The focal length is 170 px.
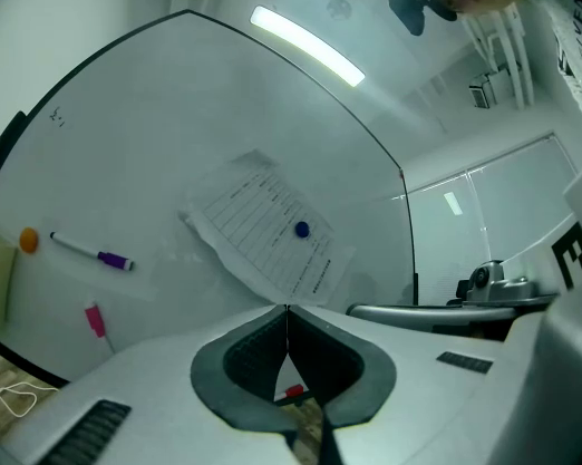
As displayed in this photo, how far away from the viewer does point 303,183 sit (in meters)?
0.357

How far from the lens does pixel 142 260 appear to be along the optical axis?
6.84 inches

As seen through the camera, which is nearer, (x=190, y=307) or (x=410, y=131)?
(x=190, y=307)

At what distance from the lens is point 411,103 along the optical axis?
151.6 centimetres

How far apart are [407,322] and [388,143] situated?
269.2cm

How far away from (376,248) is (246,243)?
16.37 inches

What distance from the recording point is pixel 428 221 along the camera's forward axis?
1.772 m

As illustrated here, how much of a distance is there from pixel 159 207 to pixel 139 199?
1.25 inches

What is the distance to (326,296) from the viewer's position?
33.9cm

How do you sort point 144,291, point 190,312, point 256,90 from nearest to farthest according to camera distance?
point 144,291 < point 190,312 < point 256,90

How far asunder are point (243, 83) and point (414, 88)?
7.617ft

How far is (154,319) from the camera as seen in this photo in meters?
0.169

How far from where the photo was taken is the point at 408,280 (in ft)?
2.129

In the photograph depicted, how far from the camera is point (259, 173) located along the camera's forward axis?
29.5 centimetres

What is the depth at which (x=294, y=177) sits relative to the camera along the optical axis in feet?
1.135

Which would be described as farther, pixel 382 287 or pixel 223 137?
pixel 382 287

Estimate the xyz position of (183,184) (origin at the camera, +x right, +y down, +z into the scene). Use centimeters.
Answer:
(-16.0, -7.0, 21.7)

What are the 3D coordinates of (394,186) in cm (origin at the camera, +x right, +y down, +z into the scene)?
(50.0, -21.7, 72.8)

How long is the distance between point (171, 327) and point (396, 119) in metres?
2.771

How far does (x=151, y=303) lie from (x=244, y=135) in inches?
12.62

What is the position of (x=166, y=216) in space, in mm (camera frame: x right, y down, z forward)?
(-171, -20, 199)

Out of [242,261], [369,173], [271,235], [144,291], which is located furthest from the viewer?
[369,173]

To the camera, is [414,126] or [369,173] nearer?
[369,173]
